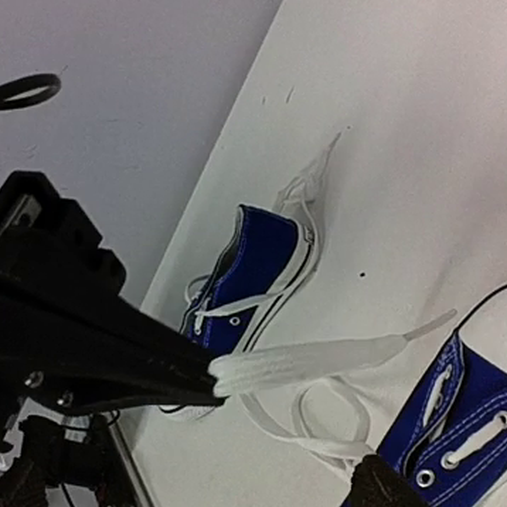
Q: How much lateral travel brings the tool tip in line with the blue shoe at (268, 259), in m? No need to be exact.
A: I'd say 0.06 meters right.
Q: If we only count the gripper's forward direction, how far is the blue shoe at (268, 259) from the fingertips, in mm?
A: 316 millimeters or so.
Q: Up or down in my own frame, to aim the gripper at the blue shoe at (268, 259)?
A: Go down.
